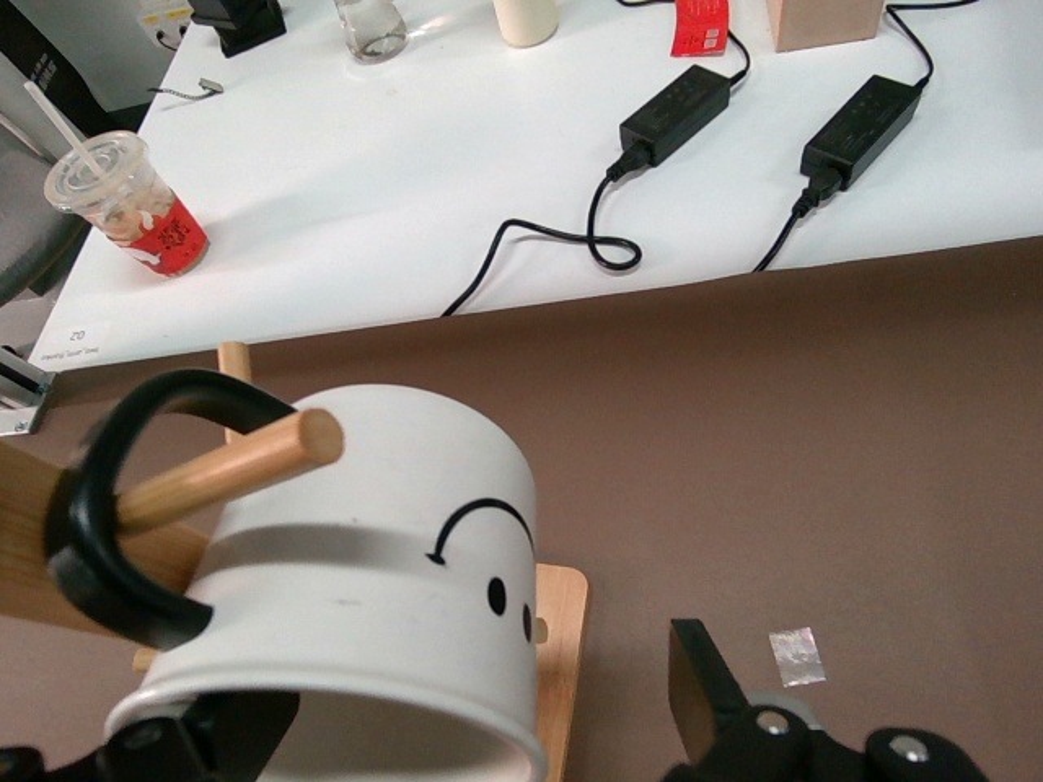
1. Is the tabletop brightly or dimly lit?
Brightly
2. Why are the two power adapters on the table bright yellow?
The two power adapters are black, not yellow.
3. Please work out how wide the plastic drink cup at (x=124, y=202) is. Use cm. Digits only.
8.1
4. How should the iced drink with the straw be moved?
Hold it gently around the sides and keep it upright so that it doesn't get crushed or spill.
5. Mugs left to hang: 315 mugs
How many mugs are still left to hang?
There are 315 mugs left to hang.
